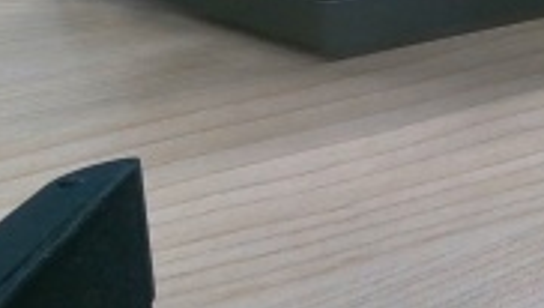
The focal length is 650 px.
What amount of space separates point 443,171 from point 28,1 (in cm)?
21.0

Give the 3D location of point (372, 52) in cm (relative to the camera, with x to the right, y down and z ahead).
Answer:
(4.1, -4.1, 25.8)

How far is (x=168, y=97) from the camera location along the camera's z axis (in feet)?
0.82

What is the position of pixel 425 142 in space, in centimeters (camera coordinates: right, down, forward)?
(5.3, -0.4, 21.9)

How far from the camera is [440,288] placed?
177mm

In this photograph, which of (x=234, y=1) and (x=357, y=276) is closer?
(x=357, y=276)

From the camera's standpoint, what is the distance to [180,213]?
20.7cm

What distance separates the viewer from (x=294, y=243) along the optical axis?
0.636ft

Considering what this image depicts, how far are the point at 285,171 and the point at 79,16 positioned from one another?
0.451ft

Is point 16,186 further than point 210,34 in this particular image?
No

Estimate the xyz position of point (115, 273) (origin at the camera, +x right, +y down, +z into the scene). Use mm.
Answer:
(-20, 15, 87)

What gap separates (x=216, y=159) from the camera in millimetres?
223

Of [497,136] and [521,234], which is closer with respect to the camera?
[521,234]

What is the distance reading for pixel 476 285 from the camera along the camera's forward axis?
0.18 m

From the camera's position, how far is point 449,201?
0.653ft

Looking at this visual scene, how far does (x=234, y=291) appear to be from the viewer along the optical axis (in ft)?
0.60

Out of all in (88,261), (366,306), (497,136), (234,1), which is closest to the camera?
(88,261)

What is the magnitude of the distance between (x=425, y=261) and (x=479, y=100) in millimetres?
77

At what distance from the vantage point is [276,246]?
0.636ft

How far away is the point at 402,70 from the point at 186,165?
3.57 inches

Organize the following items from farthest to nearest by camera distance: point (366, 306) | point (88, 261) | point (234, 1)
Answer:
point (234, 1)
point (366, 306)
point (88, 261)

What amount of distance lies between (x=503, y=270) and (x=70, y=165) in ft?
0.47

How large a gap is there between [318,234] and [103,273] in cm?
11.7
